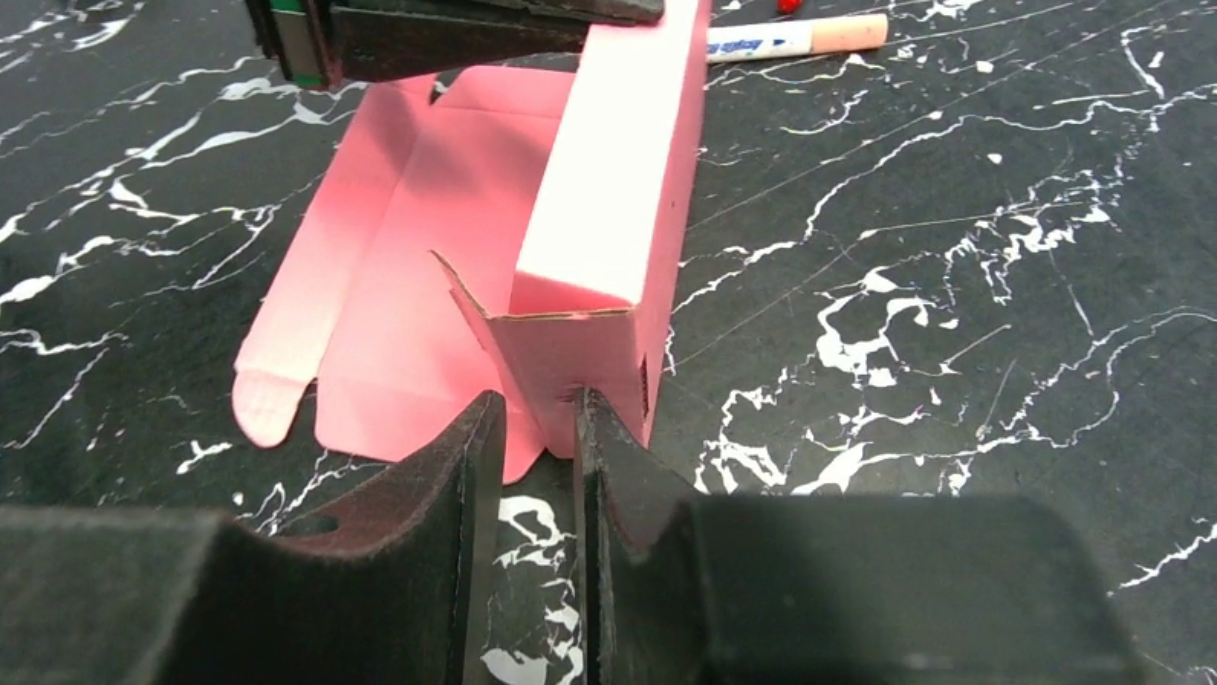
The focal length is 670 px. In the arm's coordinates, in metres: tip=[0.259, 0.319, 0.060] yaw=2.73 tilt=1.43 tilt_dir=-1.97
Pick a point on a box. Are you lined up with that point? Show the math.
Box: at (610, 194)
Spot straight below the gripper: (535, 403)
Offset right in the image ≈ 0.018 m
Offset up in the image ≈ 0.029 m
Image right, in the arm's axes = (cos(yaw), sin(yaw)) = (cos(2.73), sin(2.73)) = (-0.916, 0.400)
Image up, in the arm's axes = (-sin(yaw), cos(yaw)) = (-0.400, -0.916)
Move = offset right × image right + offset up × image up = 0.018 × (-0.916, 0.400) + 0.029 × (-0.400, -0.916) = (-0.028, -0.019) m
New position = tip + move = (0.259, 0.319) + (-0.028, -0.019) = (0.231, 0.300) m
Distance to move = √((-0.028)² + (-0.019)²) = 0.034 m
Lined up (within 0.02 m)? 0.034 ≥ 0.02, so no
